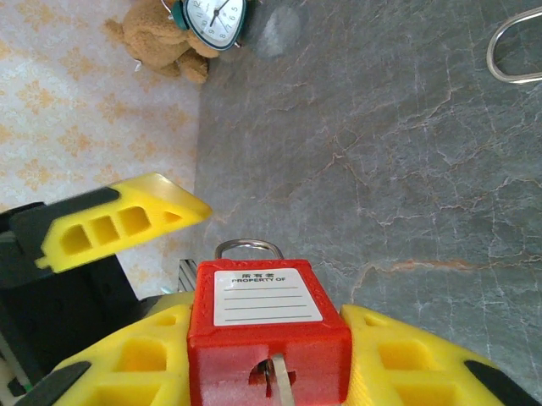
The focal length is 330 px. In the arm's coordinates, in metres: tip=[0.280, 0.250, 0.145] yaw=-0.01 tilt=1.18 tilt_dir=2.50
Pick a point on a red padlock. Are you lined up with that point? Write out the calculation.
Red padlock: pixel (267, 317)
Where the gripper would land if lowered straight down: (523, 292)
Offset right in the image ≈ 0.012 m, after correcting for the viewing angle (in raw pixels, the point is left of the landing spot)
Offset up in the image ≈ 0.005 m, after correcting for the viewing angle (in raw pixels, the point is below the landing spot)
Image right, in the arm's axes = (cos(yaw), sin(yaw)) = (cos(-0.01), sin(-0.01)) = (1.000, -0.010)
Image up, in the arm's axes = (-sin(yaw), cos(yaw)) = (0.010, 1.000)
Move = offset right × image right + offset up × image up = 0.012 × (1.000, -0.010) + 0.005 × (0.010, 1.000) = (0.012, 0.005) m
Goal = tip + move = (0.280, 0.250) + (0.012, 0.005) = (0.292, 0.255) m
Length of the move = √(0.012² + 0.005²) = 0.013 m
Lined up (within 0.02 m)? 0.013 < 0.02, so yes
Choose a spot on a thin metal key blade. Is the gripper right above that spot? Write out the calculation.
Thin metal key blade: pixel (284, 385)
Where the gripper would land if lowered straight down: (523, 292)
Offset right in the image ≈ 0.023 m, after correcting for the viewing angle (in raw pixels, the point is left of the landing spot)
Offset up in the image ≈ -0.007 m
Image right, in the arm's axes = (cos(yaw), sin(yaw)) = (cos(-0.01), sin(-0.01)) = (1.000, -0.010)
Image up, in the arm's axes = (-sin(yaw), cos(yaw)) = (0.010, 1.000)
Move = offset right × image right + offset up × image up = 0.023 × (1.000, -0.010) + (-0.007) × (0.010, 1.000) = (0.023, -0.007) m
Goal = tip + move = (0.280, 0.250) + (0.023, -0.007) = (0.303, 0.243) m
Length of the move = √(0.023² + (-0.007)²) = 0.024 m
Lined up (within 0.02 m)? 0.024 ≥ 0.02, so no
